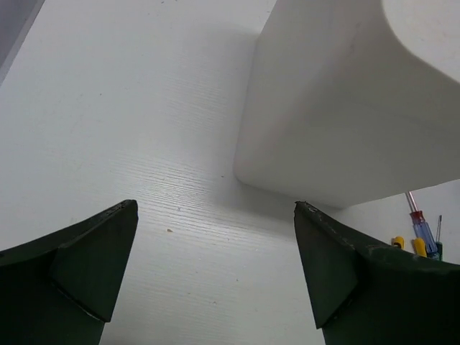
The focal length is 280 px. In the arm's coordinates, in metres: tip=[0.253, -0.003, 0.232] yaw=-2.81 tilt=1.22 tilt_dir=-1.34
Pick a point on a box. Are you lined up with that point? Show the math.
Box: at (346, 100)
Going straight down, the gripper lands at: (173, 242)
Gap right in the picture ≈ 0.089 m
Gap up in the picture ≈ 0.078 m
Picture right, in the arm's axes = (cos(yaw), sin(yaw)) = (cos(-2.81), sin(-2.81)) = (-0.946, -0.326)
Picture up, in the arm's axes = (-sin(yaw), cos(yaw)) = (0.326, -0.946)
Move = gap right × picture right + gap up × picture up = 0.089 × (-0.946, -0.326) + 0.078 × (0.326, -0.946) = (-0.059, -0.103) m
Goal = tip + move = (0.253, -0.003) + (-0.059, -0.103) = (0.194, -0.106) m
Distance to move = √((-0.059)² + (-0.103)²) = 0.119 m
Lined up (within 0.02 m)? 0.119 ≥ 0.02, so no
